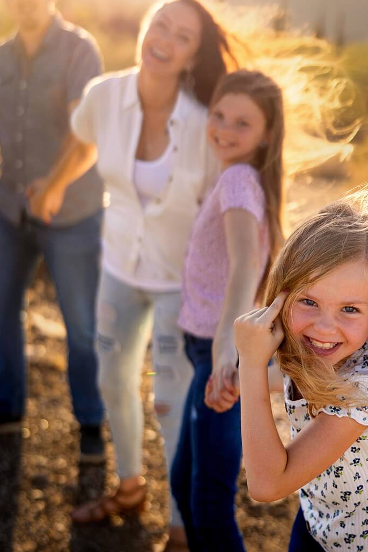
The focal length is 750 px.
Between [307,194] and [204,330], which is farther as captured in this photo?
[307,194]

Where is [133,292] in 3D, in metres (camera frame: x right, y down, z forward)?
(-0.16, 0.05, 2.44)

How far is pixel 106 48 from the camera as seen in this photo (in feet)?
58.7

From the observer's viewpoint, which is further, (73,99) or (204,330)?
(73,99)

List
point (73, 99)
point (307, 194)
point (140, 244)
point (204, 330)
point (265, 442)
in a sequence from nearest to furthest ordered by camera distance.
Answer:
point (265, 442) < point (204, 330) < point (140, 244) < point (73, 99) < point (307, 194)

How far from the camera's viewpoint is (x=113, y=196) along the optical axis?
2511 mm

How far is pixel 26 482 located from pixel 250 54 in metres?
1.84

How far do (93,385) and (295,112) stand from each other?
1.54 meters

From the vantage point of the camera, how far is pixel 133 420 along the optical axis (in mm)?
2652

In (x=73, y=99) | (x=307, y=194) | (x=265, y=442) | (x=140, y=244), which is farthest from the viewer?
(x=307, y=194)

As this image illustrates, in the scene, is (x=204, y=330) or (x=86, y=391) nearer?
(x=204, y=330)

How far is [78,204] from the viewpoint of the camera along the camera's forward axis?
301cm

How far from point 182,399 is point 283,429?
137cm

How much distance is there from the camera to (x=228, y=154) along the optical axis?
6.58 ft

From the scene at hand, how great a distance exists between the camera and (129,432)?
265 centimetres

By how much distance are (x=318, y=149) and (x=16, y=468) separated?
181 cm

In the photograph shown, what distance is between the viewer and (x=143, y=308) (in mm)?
2490

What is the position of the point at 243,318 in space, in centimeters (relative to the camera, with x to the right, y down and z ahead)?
(11, 8, 139)

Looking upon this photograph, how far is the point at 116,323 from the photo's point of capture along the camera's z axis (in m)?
2.48

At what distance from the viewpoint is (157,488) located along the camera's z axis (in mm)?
3052

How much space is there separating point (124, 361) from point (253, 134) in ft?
3.07

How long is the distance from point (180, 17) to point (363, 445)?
143 cm

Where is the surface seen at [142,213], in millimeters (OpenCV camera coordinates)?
(-130, -198, 2392)
